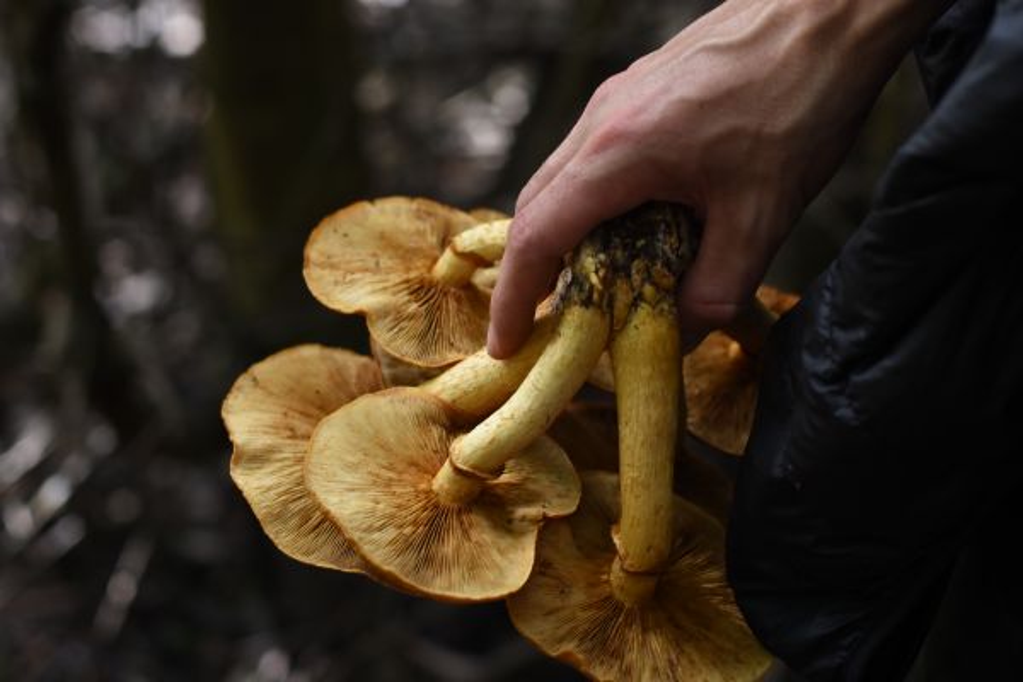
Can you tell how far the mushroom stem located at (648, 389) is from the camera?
0.448 m
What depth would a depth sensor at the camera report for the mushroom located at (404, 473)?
0.462 m
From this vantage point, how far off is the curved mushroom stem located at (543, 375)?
0.450 m
